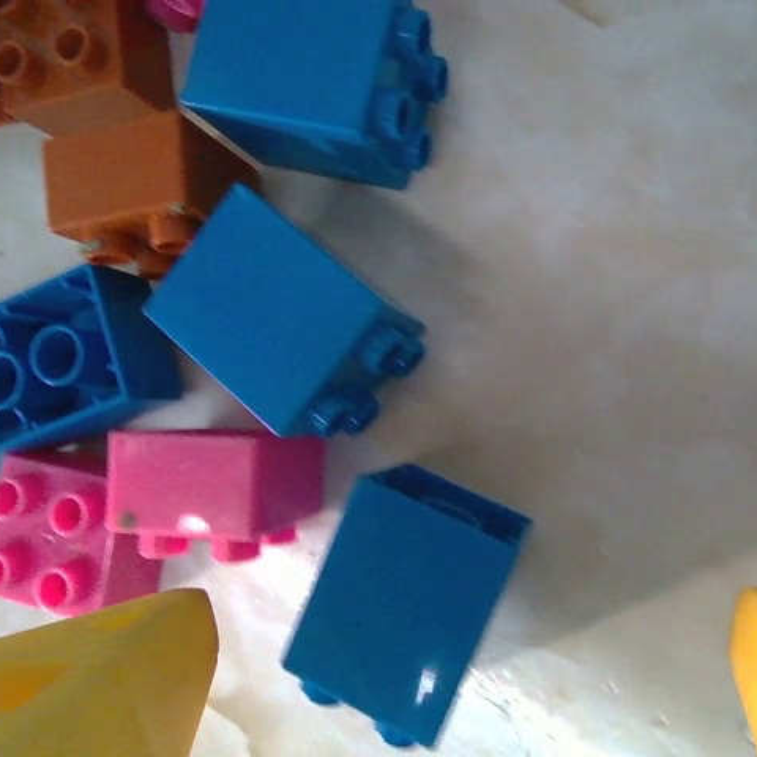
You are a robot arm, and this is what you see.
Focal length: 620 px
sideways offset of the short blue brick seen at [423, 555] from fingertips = Left 0.9 cm.
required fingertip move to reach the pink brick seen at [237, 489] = Left 4.4 cm / up 0.5 cm / forward 2.6 cm.
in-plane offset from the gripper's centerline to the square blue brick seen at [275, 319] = Left 3.6 cm / up 3.4 cm.
